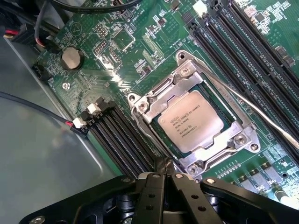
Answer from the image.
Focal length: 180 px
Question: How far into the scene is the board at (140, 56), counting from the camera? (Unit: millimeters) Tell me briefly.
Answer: The board at (140, 56) sits 161mm from the camera.

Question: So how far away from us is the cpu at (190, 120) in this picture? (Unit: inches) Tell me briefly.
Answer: The distance between the lens and the cpu at (190, 120) is 5.9in.

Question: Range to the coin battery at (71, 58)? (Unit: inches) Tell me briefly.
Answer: The z-distance from the camera to the coin battery at (71, 58) is 6.8in.

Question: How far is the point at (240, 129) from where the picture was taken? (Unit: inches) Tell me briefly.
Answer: Relative to the camera, the point at (240, 129) sits at a depth of 5.6in.

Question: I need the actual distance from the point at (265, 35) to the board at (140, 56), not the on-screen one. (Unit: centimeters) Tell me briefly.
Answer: The Euclidean distance from the point at (265, 35) to the board at (140, 56) measures 9.8cm.

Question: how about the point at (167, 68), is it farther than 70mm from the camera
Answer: yes

